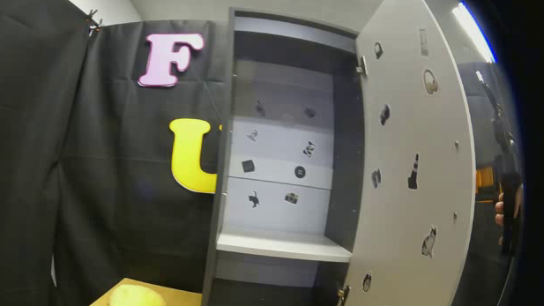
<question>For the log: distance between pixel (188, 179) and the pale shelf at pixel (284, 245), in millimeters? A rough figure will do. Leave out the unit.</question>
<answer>539</answer>
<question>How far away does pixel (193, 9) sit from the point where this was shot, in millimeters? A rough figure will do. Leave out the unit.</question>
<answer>2399</answer>
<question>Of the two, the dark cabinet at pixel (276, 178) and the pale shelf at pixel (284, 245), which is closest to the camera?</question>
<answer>pale shelf</answer>
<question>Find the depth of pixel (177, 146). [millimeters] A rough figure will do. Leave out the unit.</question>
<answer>1056</answer>
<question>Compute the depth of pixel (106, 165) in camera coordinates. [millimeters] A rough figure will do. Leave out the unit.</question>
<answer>1023</answer>
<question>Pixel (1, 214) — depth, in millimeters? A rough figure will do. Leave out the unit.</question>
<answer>695</answer>
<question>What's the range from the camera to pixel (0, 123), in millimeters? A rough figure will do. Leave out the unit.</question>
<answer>728</answer>
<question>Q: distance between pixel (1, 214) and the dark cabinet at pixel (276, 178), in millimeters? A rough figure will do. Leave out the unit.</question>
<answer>1085</answer>
